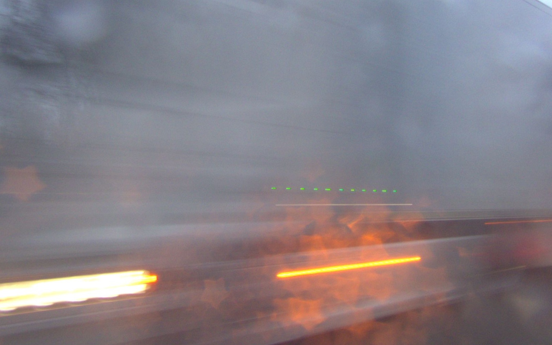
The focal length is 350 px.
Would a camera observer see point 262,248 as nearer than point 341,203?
Yes

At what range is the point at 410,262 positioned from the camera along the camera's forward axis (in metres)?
3.73

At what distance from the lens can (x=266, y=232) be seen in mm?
2900

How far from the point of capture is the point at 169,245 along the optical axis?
2575mm

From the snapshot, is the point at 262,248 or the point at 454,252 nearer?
the point at 262,248

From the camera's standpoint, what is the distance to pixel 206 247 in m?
2.63

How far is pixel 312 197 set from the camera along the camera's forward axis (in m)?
3.14

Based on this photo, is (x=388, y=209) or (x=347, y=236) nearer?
(x=347, y=236)

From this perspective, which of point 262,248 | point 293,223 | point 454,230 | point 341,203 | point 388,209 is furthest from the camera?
point 454,230

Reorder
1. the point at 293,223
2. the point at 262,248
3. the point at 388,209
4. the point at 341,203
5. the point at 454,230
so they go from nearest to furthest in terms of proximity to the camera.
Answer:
1. the point at 262,248
2. the point at 293,223
3. the point at 341,203
4. the point at 388,209
5. the point at 454,230

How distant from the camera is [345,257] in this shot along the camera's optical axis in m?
3.38

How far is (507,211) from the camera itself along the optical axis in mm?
4695

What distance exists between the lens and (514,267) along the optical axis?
5260 mm

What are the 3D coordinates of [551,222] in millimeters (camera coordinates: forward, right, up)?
(5374, 4144, -734)

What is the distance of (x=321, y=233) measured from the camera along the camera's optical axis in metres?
3.13

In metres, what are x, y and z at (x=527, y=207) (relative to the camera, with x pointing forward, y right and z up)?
(4.99, 3.51, -0.48)

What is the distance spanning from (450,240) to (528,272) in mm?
2024

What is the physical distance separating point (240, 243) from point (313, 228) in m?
0.68

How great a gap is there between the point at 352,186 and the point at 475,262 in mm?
2219

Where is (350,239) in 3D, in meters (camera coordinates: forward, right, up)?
(3.29, 0.69, -0.60)

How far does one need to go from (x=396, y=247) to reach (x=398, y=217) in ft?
1.22

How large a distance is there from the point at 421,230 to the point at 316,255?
5.89 ft

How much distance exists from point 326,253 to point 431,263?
150 cm
